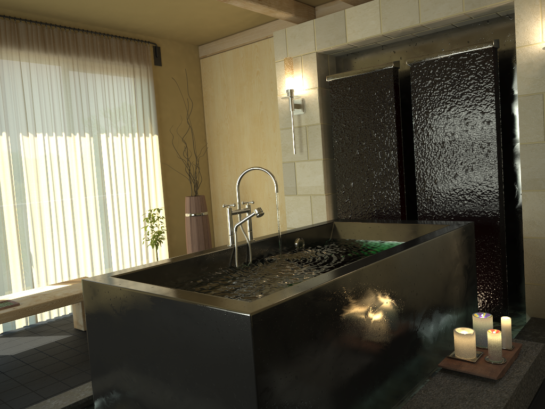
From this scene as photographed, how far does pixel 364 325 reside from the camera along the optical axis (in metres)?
1.99

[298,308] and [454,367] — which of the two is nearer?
[298,308]

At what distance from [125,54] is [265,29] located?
4.70ft

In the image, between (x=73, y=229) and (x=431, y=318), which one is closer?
(x=431, y=318)

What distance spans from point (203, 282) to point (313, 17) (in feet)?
9.76

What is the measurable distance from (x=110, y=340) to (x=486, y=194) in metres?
2.59

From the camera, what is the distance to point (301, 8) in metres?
4.24

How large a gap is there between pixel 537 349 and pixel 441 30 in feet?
7.93

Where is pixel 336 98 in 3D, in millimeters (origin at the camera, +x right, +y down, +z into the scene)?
(541, -831, 3980)

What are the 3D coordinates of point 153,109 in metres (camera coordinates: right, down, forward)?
(-1.25, -0.92, 4.95)

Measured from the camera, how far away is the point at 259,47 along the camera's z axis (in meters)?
4.88

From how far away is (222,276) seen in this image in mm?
2512

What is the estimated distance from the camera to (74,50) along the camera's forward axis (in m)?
4.31

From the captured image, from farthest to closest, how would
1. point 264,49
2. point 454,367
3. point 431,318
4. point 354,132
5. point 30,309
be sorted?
point 264,49
point 354,132
point 30,309
point 431,318
point 454,367

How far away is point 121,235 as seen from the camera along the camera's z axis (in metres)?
4.64

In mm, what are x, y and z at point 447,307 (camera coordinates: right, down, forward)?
(1001, 628, 2702)

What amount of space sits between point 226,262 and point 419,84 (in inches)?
77.9

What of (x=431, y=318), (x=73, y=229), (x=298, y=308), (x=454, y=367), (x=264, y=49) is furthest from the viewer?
(x=264, y=49)

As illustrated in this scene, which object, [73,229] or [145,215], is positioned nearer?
[73,229]

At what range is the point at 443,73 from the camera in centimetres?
339

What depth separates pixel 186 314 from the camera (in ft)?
5.51

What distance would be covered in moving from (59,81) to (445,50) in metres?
3.24

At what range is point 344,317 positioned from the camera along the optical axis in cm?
187
